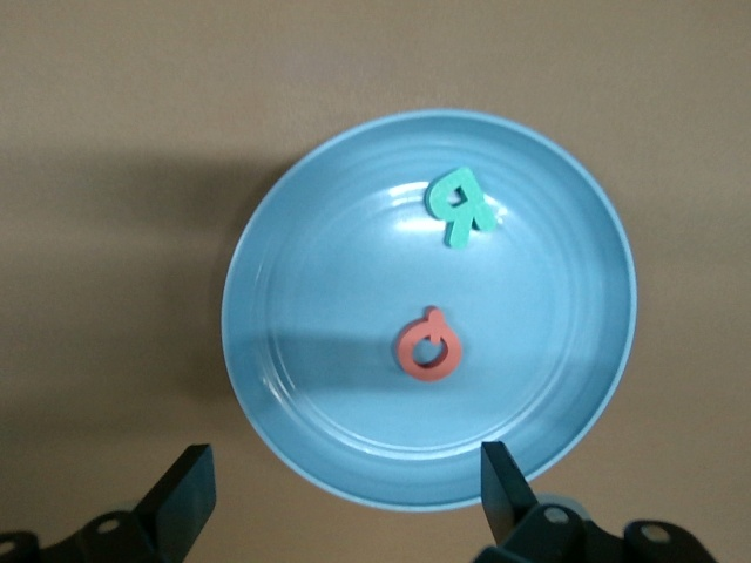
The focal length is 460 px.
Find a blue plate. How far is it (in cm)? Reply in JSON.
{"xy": [293, 258], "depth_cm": 21.6}
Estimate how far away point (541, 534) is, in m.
0.098
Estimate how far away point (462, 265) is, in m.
0.228
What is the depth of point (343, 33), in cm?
20.4
